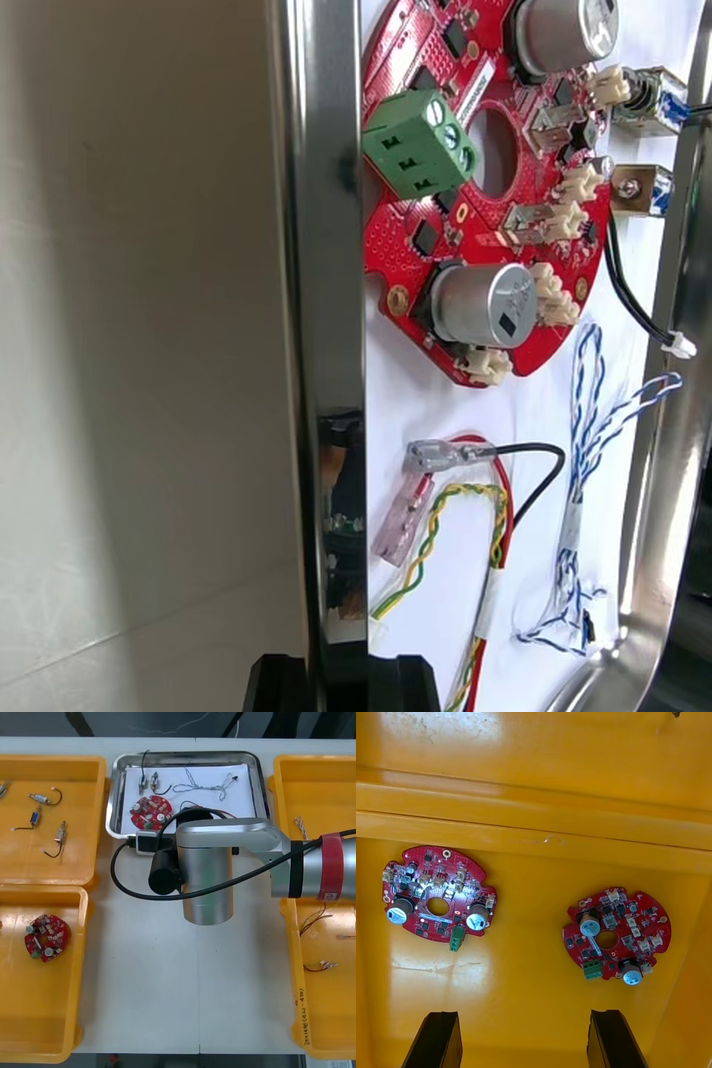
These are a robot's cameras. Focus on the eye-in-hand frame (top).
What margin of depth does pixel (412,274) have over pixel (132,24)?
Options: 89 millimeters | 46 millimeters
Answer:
46 millimeters
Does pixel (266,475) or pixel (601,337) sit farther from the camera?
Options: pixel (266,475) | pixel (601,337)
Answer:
pixel (601,337)
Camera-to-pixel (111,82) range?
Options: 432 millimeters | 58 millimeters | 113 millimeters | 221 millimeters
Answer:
113 millimeters
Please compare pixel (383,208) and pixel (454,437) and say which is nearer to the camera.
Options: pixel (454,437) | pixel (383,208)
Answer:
pixel (383,208)
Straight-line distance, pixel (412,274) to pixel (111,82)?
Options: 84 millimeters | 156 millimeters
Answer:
84 millimeters
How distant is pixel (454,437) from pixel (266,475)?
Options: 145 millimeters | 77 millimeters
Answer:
77 millimeters
